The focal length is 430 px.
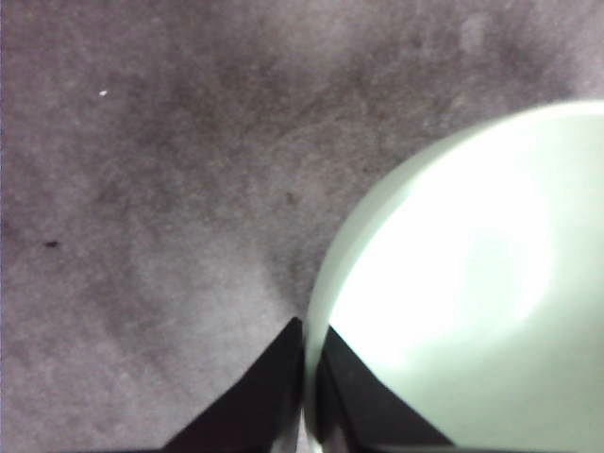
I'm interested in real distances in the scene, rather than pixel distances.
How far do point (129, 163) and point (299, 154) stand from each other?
0.172 ft

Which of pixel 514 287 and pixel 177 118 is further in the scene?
pixel 514 287

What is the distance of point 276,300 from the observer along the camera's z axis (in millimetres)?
152

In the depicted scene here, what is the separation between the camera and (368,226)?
0.098 meters

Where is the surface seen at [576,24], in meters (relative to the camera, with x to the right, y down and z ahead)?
(0.098, -0.074, 0.157)

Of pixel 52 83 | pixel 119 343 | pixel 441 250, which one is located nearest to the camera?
pixel 52 83

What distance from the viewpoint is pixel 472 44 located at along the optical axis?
148mm

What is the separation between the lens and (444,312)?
16.8cm

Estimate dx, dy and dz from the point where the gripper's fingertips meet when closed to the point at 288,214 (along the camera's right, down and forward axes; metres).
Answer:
(-0.008, -0.034, 0.023)

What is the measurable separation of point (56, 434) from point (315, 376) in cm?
10.2

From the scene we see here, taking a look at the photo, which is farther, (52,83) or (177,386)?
(177,386)

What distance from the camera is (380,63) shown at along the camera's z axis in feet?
0.465

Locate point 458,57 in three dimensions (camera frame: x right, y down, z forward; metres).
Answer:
(0.051, -0.058, 0.148)

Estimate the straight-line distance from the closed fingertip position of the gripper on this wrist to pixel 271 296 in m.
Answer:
0.032

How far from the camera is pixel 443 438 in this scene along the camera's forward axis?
2.72 inches

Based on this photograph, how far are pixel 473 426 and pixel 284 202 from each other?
105 mm

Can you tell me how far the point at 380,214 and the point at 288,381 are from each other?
0.135 ft

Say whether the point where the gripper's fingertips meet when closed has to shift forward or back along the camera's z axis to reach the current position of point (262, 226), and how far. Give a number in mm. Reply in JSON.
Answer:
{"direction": "forward", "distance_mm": 21}

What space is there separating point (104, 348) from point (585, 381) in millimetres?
170

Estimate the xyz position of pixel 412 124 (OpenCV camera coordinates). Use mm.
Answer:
(36, -36, 150)

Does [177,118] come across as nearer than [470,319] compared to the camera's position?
Yes

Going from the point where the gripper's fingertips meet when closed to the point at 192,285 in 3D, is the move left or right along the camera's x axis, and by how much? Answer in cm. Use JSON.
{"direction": "left", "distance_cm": 4.0}

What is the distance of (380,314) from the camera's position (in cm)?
15.7

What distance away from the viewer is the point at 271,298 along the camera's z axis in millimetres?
152

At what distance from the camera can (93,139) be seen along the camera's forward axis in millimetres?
125

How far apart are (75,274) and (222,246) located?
4.5 cm

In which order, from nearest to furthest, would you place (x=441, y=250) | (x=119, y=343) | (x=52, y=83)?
(x=52, y=83)
(x=119, y=343)
(x=441, y=250)
